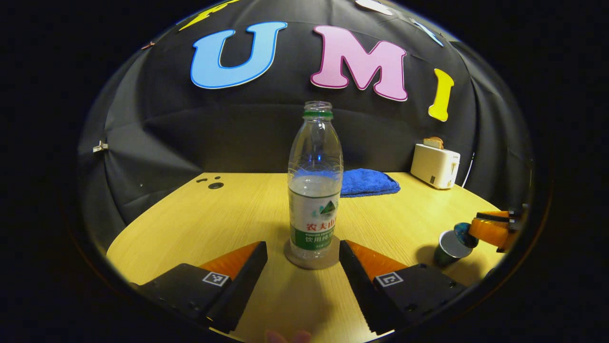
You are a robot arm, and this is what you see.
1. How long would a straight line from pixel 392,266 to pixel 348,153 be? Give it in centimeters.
47.3
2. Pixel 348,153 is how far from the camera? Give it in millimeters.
522
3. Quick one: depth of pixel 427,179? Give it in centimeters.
48.1
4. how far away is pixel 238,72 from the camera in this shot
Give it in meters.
0.308
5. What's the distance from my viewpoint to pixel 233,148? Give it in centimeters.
46.3
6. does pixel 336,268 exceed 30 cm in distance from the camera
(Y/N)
N
